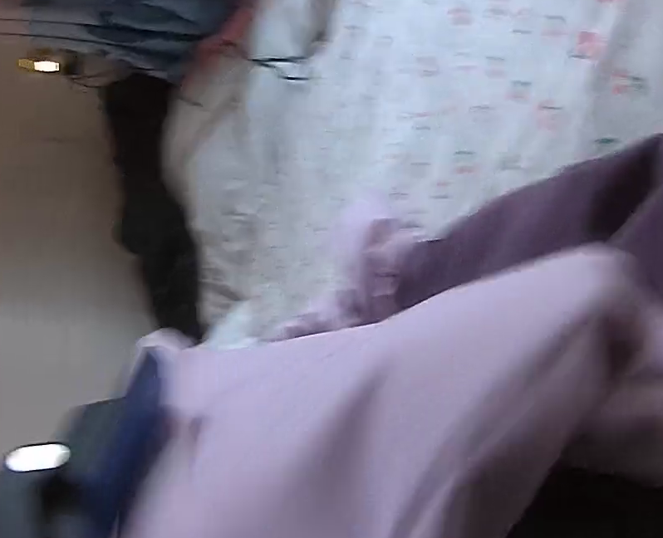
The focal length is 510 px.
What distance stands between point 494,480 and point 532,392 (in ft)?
0.047

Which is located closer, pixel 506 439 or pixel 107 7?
pixel 506 439

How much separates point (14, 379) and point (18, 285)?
255 millimetres

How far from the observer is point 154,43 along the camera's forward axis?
993mm

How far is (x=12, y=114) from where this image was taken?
1.242 m

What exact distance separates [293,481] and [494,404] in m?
0.033

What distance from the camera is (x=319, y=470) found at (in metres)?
0.075

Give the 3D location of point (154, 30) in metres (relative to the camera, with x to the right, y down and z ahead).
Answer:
(-0.382, -0.518, 0.975)

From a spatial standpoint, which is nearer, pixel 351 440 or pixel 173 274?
pixel 351 440

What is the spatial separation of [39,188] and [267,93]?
913mm

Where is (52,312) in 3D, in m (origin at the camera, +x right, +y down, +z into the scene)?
(-0.701, 0.122, 1.152)

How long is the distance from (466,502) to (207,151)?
95.4 centimetres

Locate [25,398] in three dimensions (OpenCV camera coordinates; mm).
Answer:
(-729, 331, 1046)

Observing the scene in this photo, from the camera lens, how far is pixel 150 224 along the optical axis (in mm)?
1043

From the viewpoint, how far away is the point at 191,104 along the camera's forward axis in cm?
96.8

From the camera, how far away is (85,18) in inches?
35.90

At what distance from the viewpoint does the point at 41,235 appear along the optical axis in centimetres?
122.5

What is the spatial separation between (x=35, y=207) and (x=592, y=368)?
58.05 inches

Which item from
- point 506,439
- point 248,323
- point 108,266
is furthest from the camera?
point 108,266

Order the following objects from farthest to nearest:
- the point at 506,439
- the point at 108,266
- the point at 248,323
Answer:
the point at 108,266 > the point at 248,323 > the point at 506,439

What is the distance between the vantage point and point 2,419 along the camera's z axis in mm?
1005

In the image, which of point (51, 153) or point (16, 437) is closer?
point (16, 437)

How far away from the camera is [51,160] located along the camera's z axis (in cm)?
132.5
